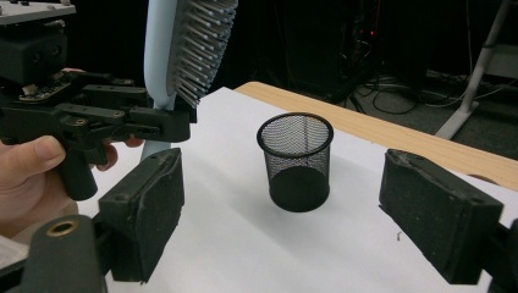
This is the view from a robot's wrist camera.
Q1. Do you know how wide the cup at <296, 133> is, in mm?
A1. 74 millimeters

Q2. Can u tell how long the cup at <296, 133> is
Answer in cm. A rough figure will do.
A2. 13 centimeters

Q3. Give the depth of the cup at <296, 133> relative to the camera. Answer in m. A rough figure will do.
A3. 0.36 meters

